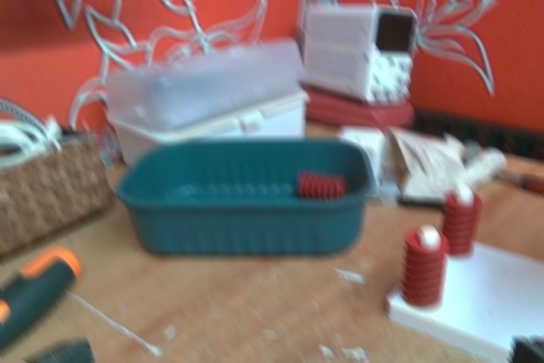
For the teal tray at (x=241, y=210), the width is 21.9 cm.
